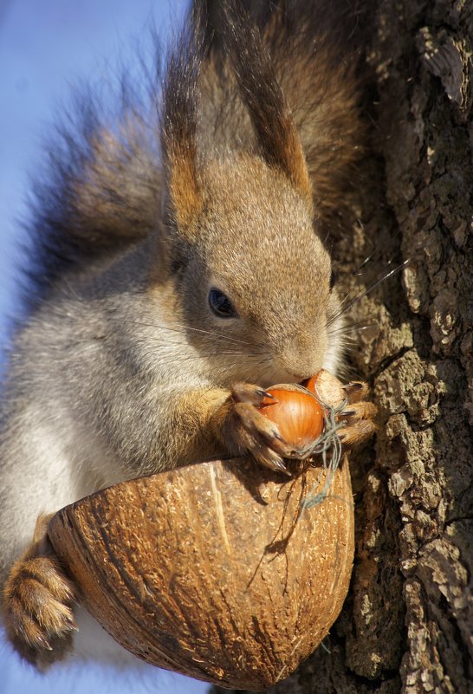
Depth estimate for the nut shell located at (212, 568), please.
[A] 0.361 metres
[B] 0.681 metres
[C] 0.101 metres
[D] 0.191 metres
A
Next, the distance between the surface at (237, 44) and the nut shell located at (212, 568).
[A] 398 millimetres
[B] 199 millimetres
B
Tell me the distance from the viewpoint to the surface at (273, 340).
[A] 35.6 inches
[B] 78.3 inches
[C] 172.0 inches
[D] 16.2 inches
D
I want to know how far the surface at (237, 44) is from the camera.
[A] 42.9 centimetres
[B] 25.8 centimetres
A
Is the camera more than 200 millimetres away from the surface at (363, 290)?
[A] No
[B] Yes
B
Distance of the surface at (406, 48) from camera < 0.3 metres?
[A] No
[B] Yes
A
